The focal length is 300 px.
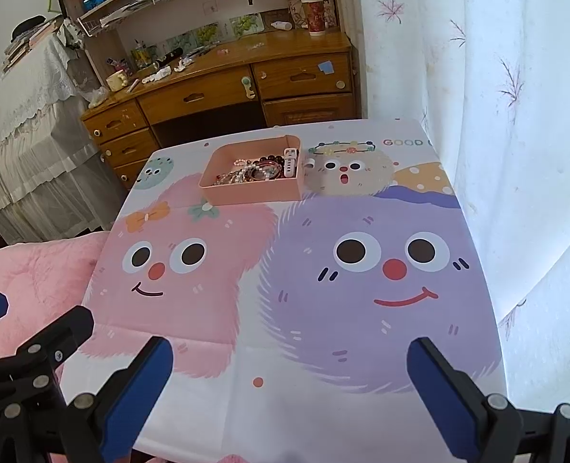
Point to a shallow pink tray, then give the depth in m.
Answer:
[251, 192], 0.486 m

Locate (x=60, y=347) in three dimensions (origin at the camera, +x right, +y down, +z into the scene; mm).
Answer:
(-106, 51, 99)

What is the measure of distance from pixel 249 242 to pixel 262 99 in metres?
0.765

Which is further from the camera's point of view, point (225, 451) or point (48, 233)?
point (48, 233)

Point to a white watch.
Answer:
(290, 161)

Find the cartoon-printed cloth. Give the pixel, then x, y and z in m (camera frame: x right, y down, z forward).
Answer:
(289,409), at (0.004, 0.201, 0.287)

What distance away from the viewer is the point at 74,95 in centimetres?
105.8

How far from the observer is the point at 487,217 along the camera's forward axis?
0.320 meters

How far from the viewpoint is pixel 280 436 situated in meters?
0.268

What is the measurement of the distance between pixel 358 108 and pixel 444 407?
111.0 centimetres

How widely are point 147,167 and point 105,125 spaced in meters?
0.713

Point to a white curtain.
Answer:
[551,141]

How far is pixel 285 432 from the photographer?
27.0 centimetres

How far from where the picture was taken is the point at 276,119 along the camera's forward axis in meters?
1.086

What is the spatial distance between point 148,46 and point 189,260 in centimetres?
149.5

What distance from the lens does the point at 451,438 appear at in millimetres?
63

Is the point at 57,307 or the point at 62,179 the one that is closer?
the point at 57,307

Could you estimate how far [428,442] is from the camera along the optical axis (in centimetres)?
22.8

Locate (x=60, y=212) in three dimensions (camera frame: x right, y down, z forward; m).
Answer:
(-1.365, -0.145, 1.397)

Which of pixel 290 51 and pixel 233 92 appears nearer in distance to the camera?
pixel 290 51

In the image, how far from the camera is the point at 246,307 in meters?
0.381
